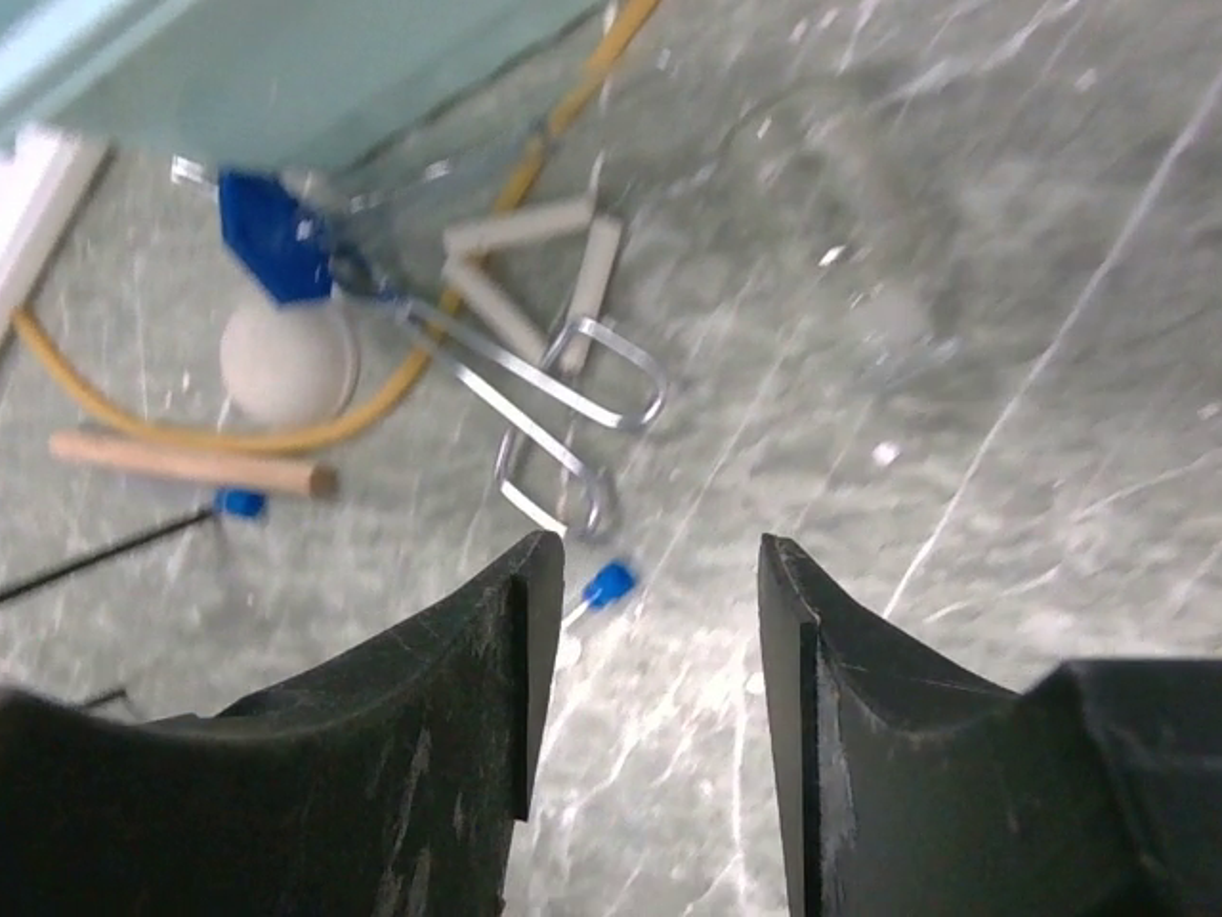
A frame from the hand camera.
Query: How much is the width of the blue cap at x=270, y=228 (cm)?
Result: 3.0
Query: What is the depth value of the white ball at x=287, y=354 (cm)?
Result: 33.9
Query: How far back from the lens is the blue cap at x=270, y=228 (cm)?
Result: 29.6
